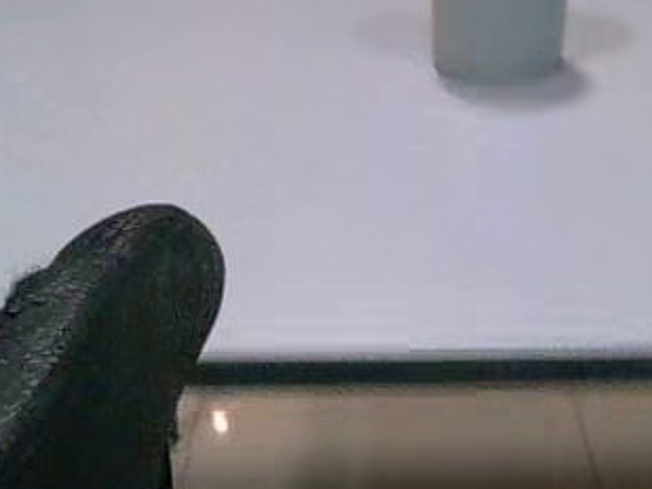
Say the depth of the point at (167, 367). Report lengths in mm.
89 mm.

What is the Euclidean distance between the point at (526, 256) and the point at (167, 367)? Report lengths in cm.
24.3 cm.

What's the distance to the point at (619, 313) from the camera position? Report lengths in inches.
11.1 in.

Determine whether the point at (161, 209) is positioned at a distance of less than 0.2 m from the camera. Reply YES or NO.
YES.

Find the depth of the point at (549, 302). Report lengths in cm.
29.0 cm.

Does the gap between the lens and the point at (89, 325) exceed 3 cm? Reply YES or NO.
YES.

